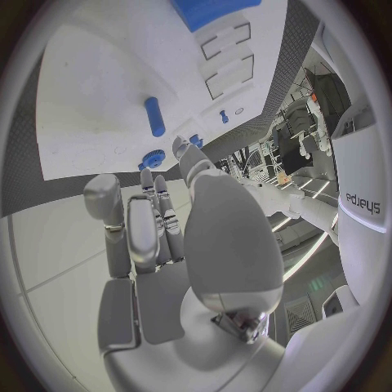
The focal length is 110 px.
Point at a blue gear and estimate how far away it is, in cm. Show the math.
Position in the image: (152, 157)
Endpoints: (141, 162), (165, 156)
Size in pixels = √((165 - 141)² + (162 - 156)²) = 25 px
True size ≈ 6.2 cm
Distance from the camera = focal length × true size / size in pixels = 110 × 6.2 / 25 = 27.3 cm
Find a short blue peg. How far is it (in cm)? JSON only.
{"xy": [152, 116], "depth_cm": 10.9}
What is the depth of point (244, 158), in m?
0.770
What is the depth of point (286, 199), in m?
0.361
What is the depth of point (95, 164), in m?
0.169
